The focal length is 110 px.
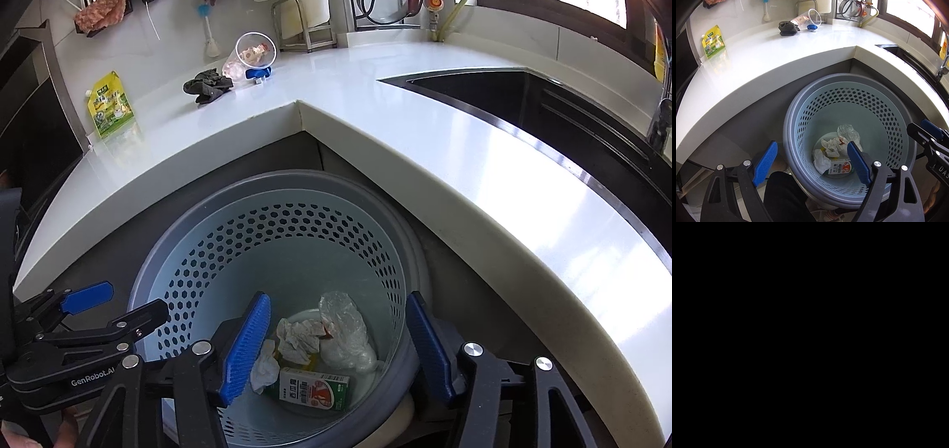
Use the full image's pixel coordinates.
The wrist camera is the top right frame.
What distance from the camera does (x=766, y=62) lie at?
0.451ft

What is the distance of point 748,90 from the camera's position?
0.391ft

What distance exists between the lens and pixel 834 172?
1.040 feet

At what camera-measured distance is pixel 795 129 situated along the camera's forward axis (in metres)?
0.176

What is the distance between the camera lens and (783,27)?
8.04 inches

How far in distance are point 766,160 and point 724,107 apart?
9.6cm

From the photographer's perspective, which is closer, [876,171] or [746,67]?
[876,171]

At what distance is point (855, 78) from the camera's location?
0.225 m

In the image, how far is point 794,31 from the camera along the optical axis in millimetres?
222

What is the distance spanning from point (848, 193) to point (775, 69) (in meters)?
0.225

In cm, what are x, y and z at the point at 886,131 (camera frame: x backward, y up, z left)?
(-23.7, -4.7, -20.6)

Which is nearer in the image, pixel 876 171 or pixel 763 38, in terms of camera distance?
pixel 876 171

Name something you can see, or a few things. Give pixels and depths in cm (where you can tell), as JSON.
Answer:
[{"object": "yellow-green pouch", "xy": [712, 42]}, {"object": "trash basket", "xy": [848, 136], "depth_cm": 37.1}, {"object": "dark crumpled rag", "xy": [787, 28], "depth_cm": 20.9}, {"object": "clear plastic cup", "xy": [808, 18]}, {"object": "tabletop", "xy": [771, 56], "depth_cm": 14.9}]

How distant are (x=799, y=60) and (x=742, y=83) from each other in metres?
0.088

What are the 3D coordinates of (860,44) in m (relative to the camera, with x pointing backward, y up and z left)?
(-0.203, 0.178, -0.121)

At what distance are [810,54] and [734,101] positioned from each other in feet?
0.436

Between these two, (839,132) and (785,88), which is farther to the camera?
(839,132)

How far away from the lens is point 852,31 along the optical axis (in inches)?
13.15
